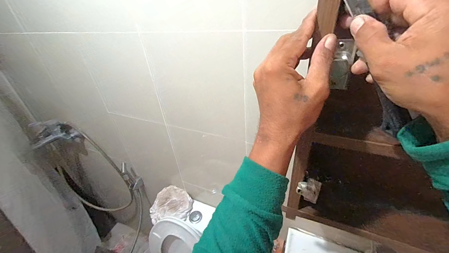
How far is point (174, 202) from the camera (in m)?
0.848
